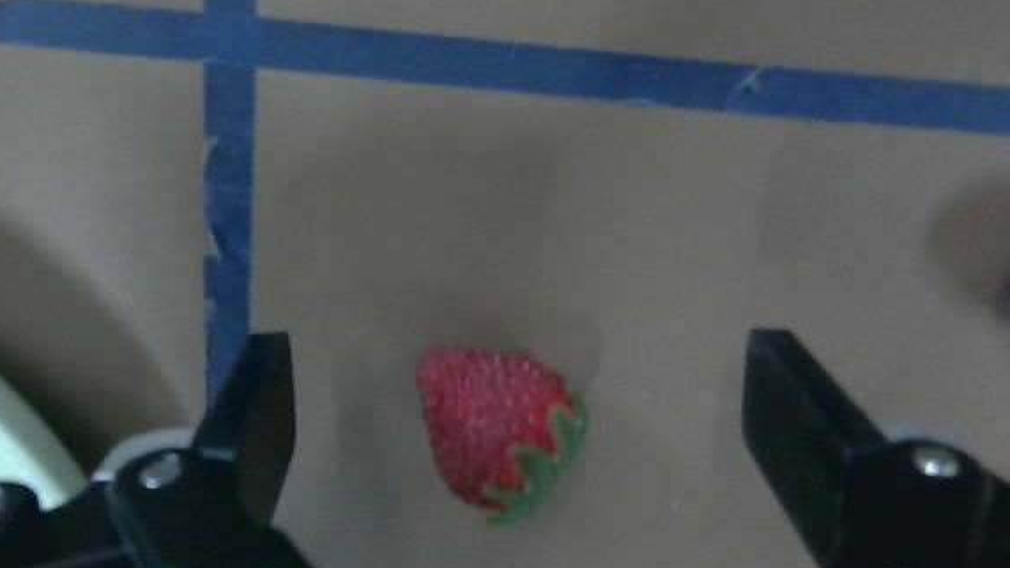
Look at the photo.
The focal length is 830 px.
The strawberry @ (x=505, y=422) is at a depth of 16.6 cm.
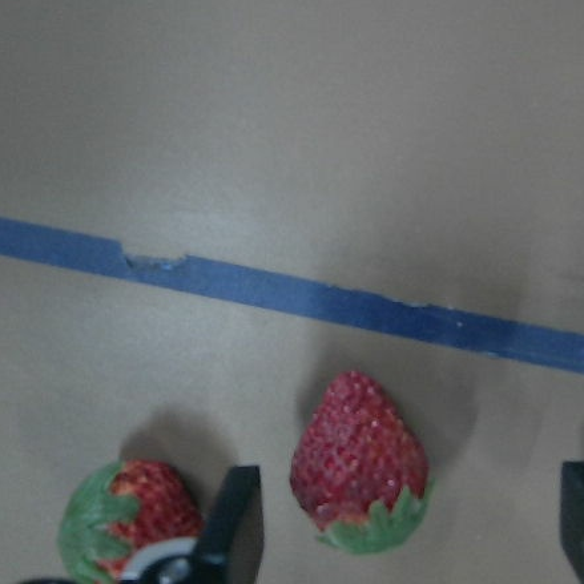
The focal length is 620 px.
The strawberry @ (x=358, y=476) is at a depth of 13.2 cm.
